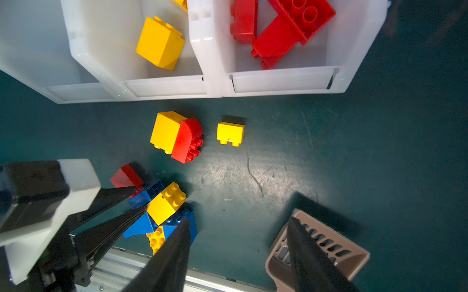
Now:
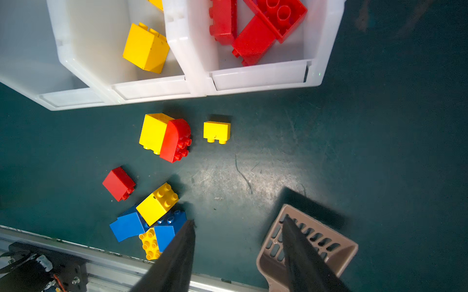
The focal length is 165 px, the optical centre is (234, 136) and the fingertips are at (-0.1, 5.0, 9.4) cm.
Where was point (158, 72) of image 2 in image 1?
[171, 69]
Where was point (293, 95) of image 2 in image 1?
[311, 100]
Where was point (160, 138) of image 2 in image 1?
[173, 138]
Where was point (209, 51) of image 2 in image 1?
[229, 51]
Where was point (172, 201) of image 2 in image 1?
[181, 200]
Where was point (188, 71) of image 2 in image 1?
[207, 72]
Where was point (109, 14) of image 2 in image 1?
[122, 5]
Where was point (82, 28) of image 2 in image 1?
[96, 20]
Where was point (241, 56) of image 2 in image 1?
[261, 57]
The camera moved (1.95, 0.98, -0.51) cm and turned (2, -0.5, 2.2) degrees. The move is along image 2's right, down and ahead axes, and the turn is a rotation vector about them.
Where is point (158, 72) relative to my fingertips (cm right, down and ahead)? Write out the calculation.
Same point in image 1: (171, 69)
Lens distortion: small
Corrected for the turn = (171, 69) rotated by (-2, 0.5, -2.2) degrees = (171, 78)
Parallax in x = 171 - 158 = 13 px
Pixels from centre = 171 - 234 = -63 px
Depth = (focal length * move right - pixels from centre * move ahead) / parallax = (165 * 1.95 - (-63) * (-0.51)) / 13 = (321.75 - 32.13) / 13 = 289.62 / 13 = 22.3 cm
Right of the camera: about -10.4 cm
Down from the camera: about -8.2 cm
From the fingertips = (right, down, depth) - fingertips = (-10.4, -8.2, 22.3) - (-0.1, 5.0, 9.4) = (-10.3, -13.2, 12.9) cm
Between the fingers? no
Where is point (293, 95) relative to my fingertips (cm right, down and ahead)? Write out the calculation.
Same point in image 1: (311, 100)
Lens distortion: small
Corrected for the turn = (311, 100) rotated by (-2, 0.5, -2.2) degrees = (311, 103)
Parallax in x = 311 - 293 = 18 px
Pixels from centre = 311 - 234 = 77 px
Depth = (focal length * move right - pixels from centre * move ahead) / parallax = (165 * 1.95 - 77 * (-0.51)) / 18 = (321.75 - (-39.27)) / 18 = 361.02 / 18 = 20.1 cm
Right of the camera: about 7.1 cm
Down from the camera: about -4.7 cm
From the fingertips = (right, down, depth) - fingertips = (7.1, -4.7, 20.1) - (-0.1, 5.0, 9.4) = (7.2, -9.7, 10.7) cm
Between the fingers? no
